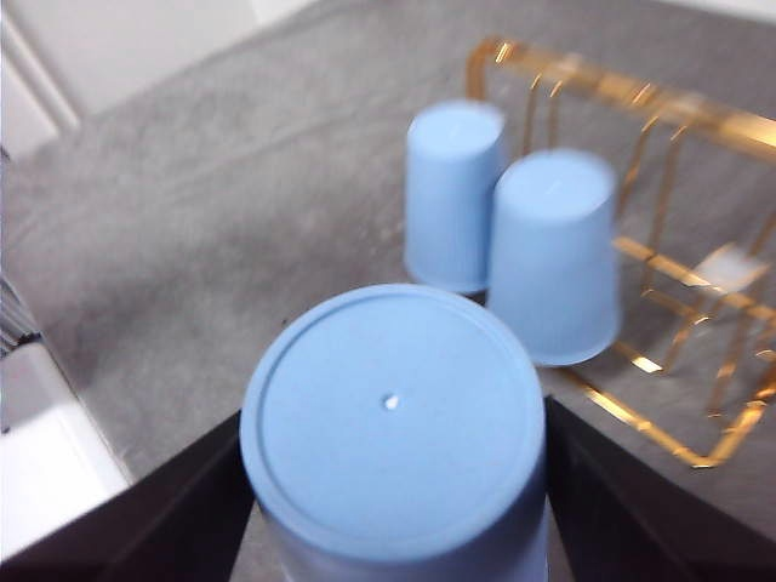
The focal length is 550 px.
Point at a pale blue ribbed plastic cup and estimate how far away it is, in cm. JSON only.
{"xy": [553, 291], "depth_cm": 29.2}
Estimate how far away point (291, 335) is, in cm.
10.9
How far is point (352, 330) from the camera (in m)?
0.108
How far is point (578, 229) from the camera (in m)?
0.268
